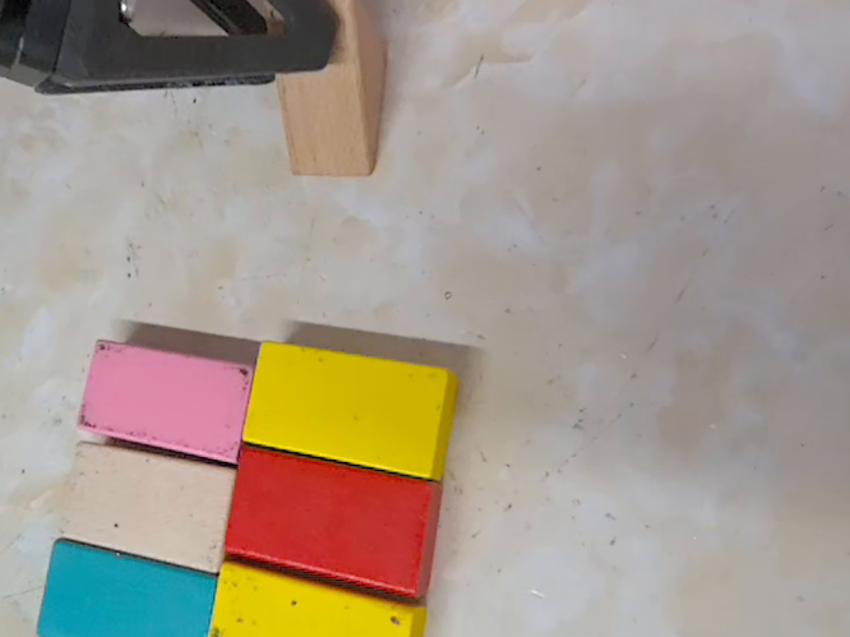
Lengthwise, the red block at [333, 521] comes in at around 0.062 m.
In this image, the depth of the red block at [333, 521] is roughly 0.251 m.
